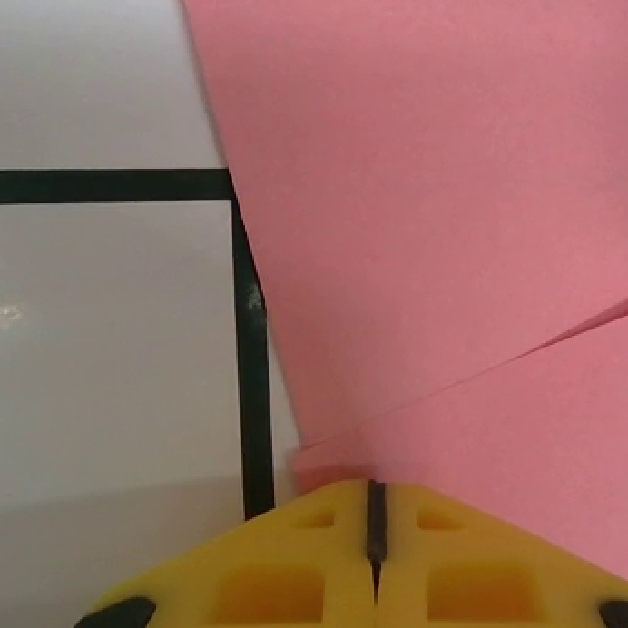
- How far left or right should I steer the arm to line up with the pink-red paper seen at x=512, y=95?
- Right: 1.9 cm
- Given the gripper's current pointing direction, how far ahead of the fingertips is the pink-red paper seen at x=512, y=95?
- Approximately 3.4 cm
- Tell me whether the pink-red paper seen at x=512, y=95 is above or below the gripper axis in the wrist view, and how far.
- Up: 4.7 cm
